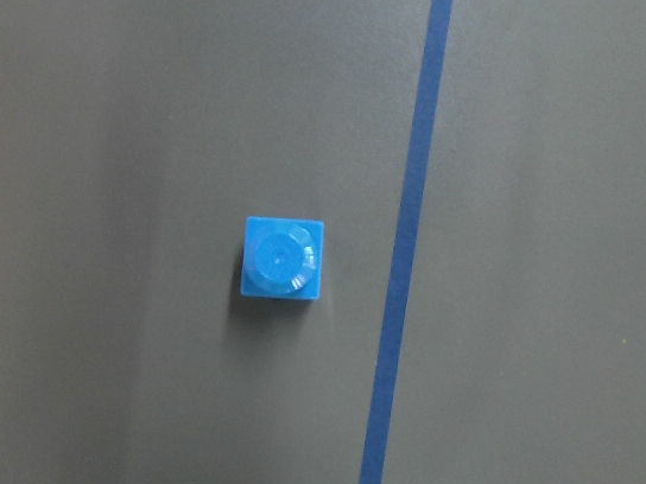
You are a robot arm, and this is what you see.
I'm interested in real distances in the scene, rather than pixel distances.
how far away is the point at (274, 447) from the point at (346, 453) 1.2 in.
The point at (97, 358) is how far from the camera? 9.4 in.
Estimate depth: the point at (588, 412). 9.6 in.
What's the distance to the point at (83, 72) from the camera position? 9.6 in.
depth of the point at (361, 127) 9.7 in.
